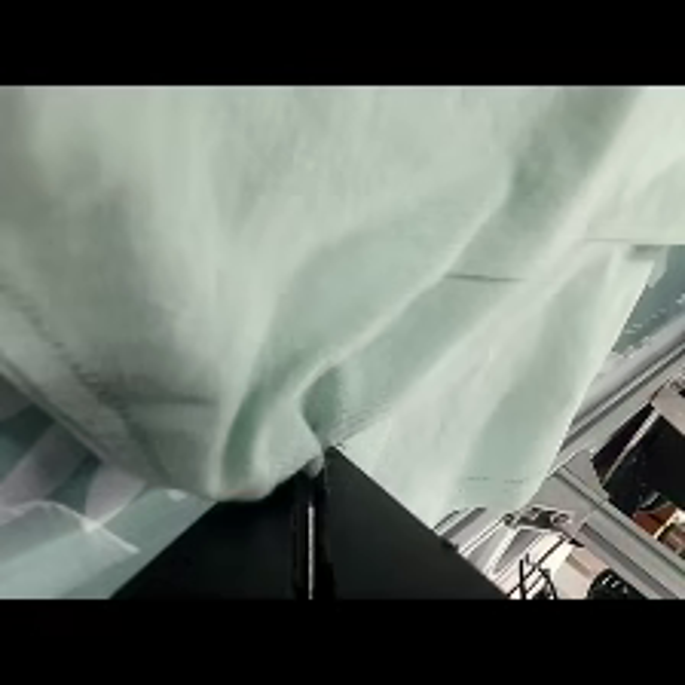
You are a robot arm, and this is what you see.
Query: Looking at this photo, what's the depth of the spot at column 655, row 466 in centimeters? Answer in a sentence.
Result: Measured from the camera, the spot at column 655, row 466 is 55.4 centimeters away.
